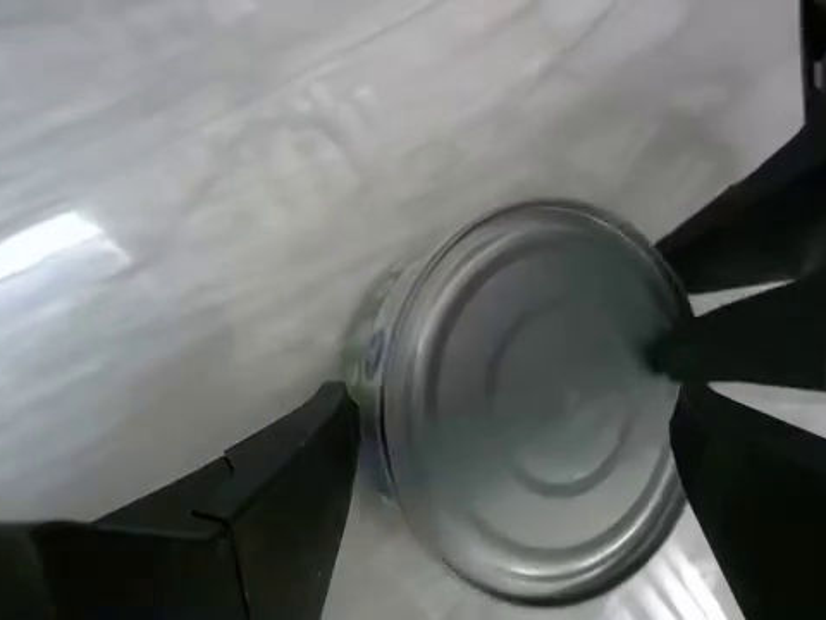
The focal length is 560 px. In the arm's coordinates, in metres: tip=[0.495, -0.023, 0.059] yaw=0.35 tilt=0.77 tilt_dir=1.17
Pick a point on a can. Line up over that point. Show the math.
Can: at (525, 396)
Where the gripper would land: (505, 412)
Error right in the picture ≈ 0.005 m
Error up in the picture ≈ 0.003 m
Picture right, in the arm's axes = (cos(yaw), sin(yaw)) = (cos(0.35), sin(0.35)) = (0.939, 0.343)
Picture up, in the arm's axes = (-sin(yaw), cos(yaw)) = (-0.343, 0.939)
Move = error right · picture right + error up · picture up = 0.005 · (0.939, 0.343) + 0.003 · (-0.343, 0.939) = (0.004, 0.005) m
Goal = tip + move = (0.495, -0.023) + (0.004, 0.005) = (0.499, -0.018) m
Length of the move = √(0.004² + 0.005²) = 0.006 m
Lined up before the move (within 0.02 m)? 0.006 < 0.02, so yes
